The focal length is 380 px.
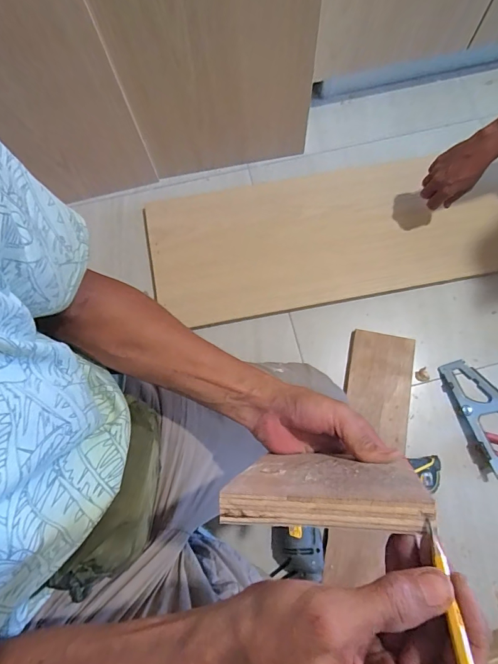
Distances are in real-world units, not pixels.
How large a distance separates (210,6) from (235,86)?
0.14 metres

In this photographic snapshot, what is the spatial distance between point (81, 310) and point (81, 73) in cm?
49.4

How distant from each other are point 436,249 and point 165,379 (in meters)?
0.69

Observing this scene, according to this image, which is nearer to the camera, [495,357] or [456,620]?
[456,620]

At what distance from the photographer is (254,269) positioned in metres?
0.85

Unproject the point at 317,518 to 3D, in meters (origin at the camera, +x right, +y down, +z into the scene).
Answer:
(0.045, 0.123, 0.244)

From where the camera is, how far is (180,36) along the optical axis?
66.5 cm

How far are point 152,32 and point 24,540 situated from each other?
74.7cm

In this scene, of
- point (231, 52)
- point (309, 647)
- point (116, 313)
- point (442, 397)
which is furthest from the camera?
point (442, 397)

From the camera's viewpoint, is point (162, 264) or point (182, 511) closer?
point (182, 511)

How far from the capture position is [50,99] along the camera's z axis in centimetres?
68.7

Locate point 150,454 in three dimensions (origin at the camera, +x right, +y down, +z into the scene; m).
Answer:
(-0.103, 0.133, 0.409)

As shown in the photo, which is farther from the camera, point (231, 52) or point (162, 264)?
point (162, 264)

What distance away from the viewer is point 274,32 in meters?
0.65

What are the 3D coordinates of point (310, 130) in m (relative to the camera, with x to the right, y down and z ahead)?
(0.154, -0.491, 0.950)

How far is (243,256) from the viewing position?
0.86 metres

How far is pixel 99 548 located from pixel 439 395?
673mm

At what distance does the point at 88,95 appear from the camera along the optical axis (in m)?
0.70

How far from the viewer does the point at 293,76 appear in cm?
70.6

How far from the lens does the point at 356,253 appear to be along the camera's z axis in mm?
848

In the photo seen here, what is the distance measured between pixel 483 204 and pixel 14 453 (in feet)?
3.19

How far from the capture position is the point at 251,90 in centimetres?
75.4

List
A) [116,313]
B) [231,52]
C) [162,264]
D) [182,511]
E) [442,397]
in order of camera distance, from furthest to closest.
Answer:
[162,264]
[442,397]
[231,52]
[182,511]
[116,313]
